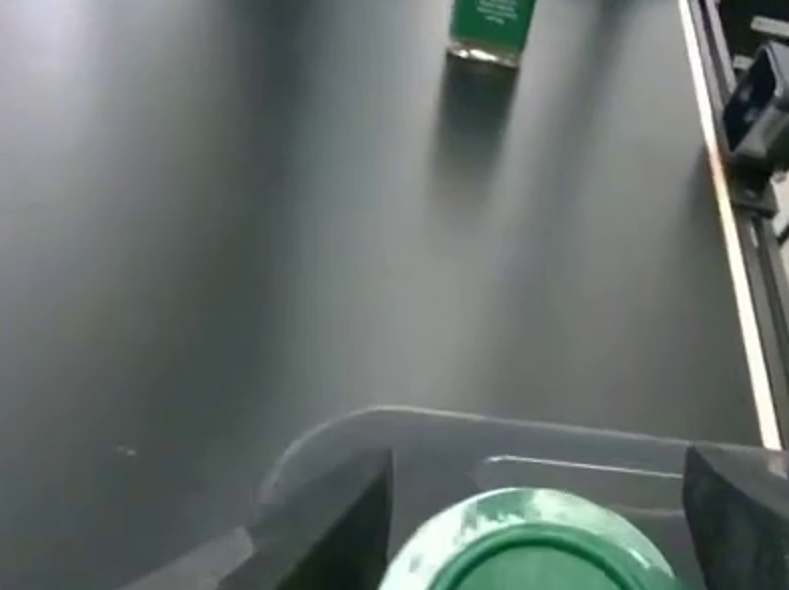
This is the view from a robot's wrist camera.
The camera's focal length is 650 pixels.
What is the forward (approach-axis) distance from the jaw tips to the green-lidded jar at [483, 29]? 0.28 meters.
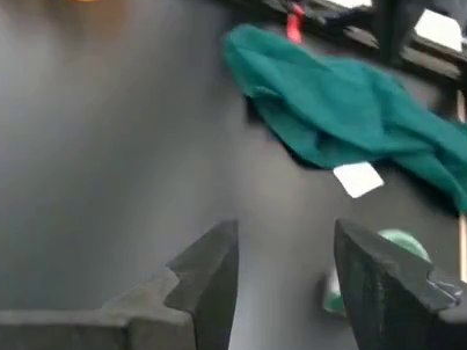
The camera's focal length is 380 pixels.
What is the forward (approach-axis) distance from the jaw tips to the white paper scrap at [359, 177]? 0.32 meters.
